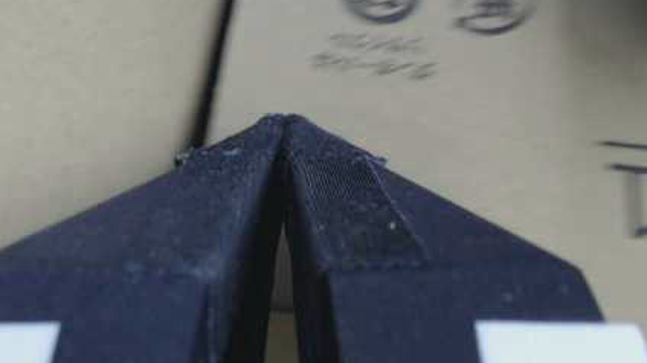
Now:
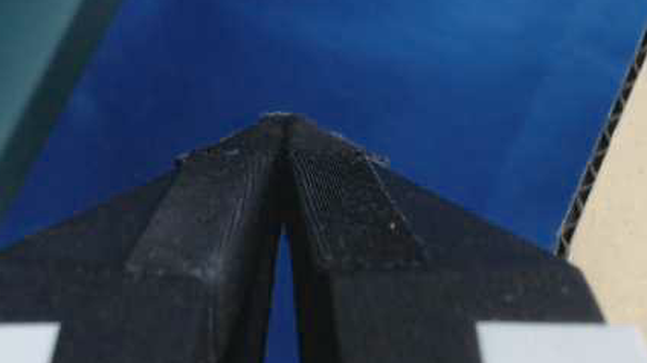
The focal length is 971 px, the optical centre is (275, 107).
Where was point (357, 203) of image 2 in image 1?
on the gripper
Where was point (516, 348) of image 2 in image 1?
on the gripper
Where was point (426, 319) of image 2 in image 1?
on the gripper
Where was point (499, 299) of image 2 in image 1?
on the gripper
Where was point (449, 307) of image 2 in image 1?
on the gripper
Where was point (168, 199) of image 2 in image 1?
on the gripper
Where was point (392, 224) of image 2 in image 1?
on the gripper
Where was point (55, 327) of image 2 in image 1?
on the gripper
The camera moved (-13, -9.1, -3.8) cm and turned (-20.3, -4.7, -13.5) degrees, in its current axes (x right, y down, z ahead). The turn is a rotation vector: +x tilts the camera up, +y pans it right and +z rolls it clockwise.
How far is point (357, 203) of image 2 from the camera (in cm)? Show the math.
Same point in image 1: it moves with the camera, so can't triangulate
Estimated depth ≈ 10.2 cm
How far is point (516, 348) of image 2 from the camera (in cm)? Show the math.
Same point in image 1: it moves with the camera, so can't triangulate
Estimated depth ≈ 7.2 cm
